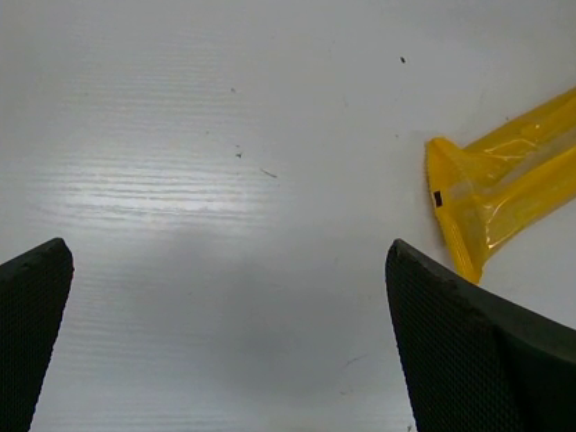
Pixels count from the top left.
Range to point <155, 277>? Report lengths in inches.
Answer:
Looks like 12.7 inches.
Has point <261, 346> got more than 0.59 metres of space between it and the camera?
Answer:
Nope.
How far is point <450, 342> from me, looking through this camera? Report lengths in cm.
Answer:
Its depth is about 10.3 centimetres.
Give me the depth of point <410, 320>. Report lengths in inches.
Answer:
About 5.0 inches.
